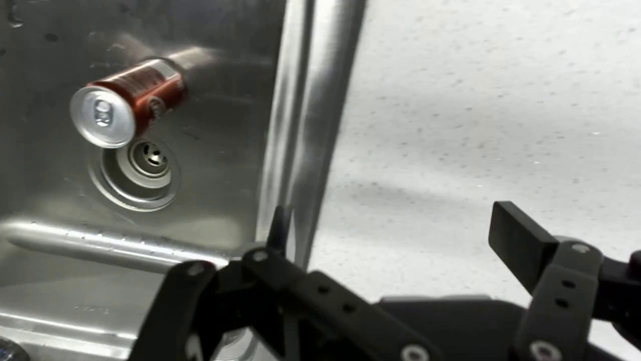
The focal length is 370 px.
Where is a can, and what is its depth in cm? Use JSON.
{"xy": [123, 102], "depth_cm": 29.8}
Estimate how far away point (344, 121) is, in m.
0.27
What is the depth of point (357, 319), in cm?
7.9
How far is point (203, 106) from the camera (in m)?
0.41
